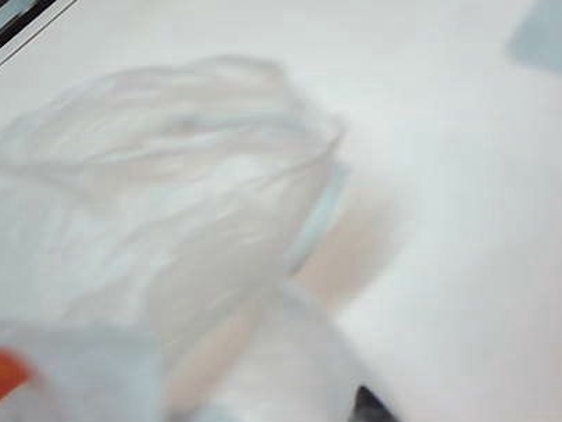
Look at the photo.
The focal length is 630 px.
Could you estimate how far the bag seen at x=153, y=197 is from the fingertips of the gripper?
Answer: approximately 0.201 m
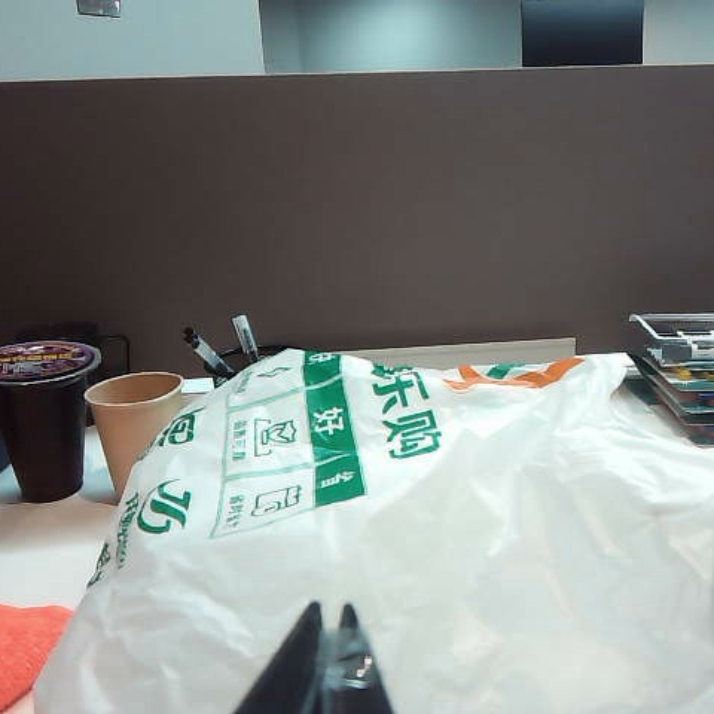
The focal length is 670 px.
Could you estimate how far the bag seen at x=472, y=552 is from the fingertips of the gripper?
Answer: approximately 0.190 m
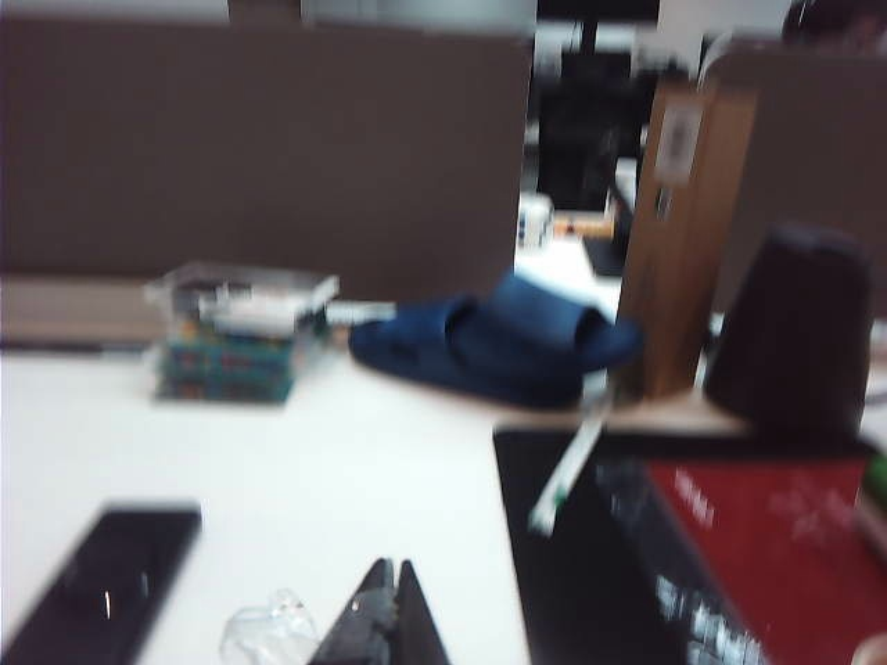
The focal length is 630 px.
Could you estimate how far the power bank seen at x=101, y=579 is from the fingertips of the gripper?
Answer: approximately 0.361 m
